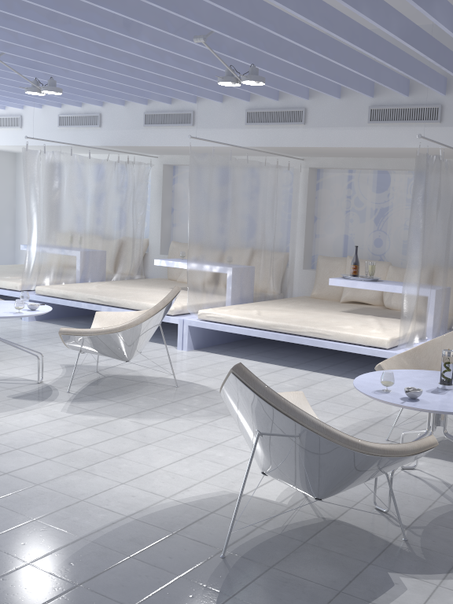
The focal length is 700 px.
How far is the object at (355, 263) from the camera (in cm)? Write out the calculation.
Edge pixels: (356, 245), (354, 277)
True span ≈ 30.3 cm
Apparent span = √((356 - 354)² + (277 - 245)²) = 32 px
Distance from the camera = focal length · true span / apparent span = 700 · 30.3 / 32 = 662.8 cm
